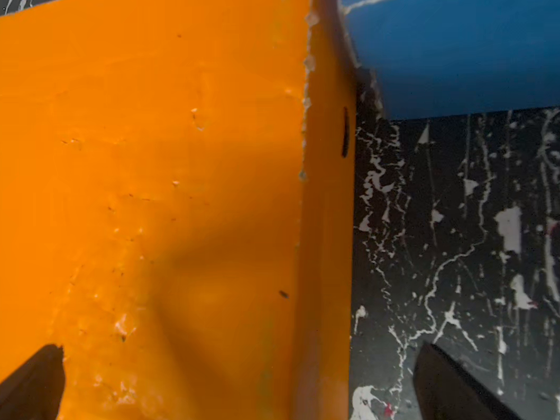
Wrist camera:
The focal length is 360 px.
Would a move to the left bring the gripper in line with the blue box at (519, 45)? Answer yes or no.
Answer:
No
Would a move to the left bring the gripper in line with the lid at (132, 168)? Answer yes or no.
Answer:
Yes
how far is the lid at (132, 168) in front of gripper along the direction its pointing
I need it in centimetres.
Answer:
5.2
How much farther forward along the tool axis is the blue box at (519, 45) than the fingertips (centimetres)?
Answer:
5.9
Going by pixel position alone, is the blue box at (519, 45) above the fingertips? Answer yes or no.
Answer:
Yes
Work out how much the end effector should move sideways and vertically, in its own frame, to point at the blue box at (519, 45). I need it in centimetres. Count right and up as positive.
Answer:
[9.1, 6.7]
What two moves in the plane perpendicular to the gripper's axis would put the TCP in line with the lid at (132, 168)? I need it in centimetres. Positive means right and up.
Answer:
[-4.1, 2.7]
